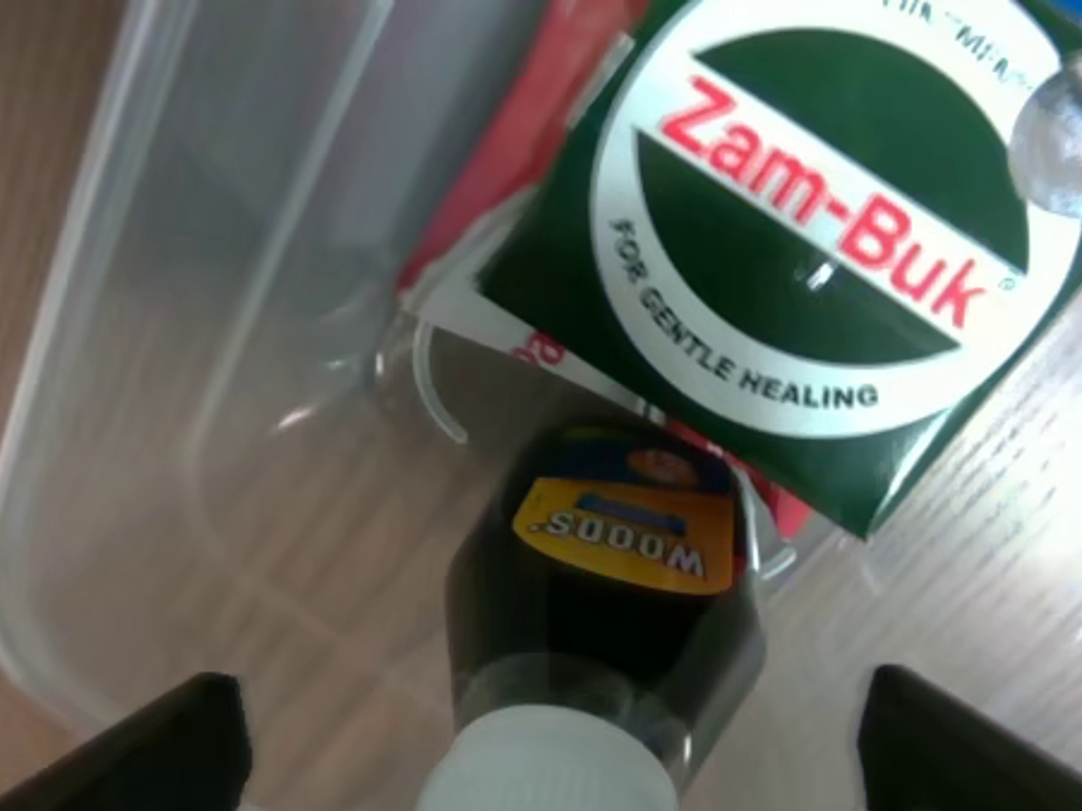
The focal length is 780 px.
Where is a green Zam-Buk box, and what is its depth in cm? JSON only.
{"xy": [785, 253], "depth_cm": 9.2}
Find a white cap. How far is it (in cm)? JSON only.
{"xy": [552, 793], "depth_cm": 8.1}
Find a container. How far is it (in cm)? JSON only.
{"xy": [236, 495], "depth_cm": 20.6}
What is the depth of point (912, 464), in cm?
9.7
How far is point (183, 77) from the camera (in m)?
0.173
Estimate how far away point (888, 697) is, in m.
0.087
